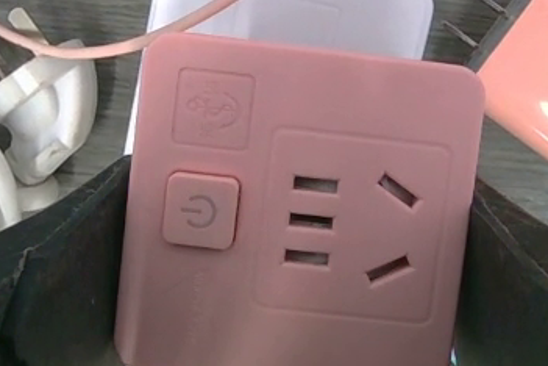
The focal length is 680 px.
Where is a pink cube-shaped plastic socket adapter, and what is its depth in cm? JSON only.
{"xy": [306, 147], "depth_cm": 11.2}
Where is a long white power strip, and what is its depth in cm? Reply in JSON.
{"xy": [334, 3], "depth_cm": 18.8}
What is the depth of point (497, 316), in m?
0.101
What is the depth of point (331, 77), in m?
0.111
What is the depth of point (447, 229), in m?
0.114
